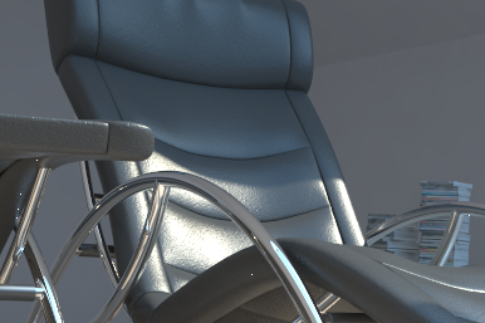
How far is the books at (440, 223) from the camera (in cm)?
378.7
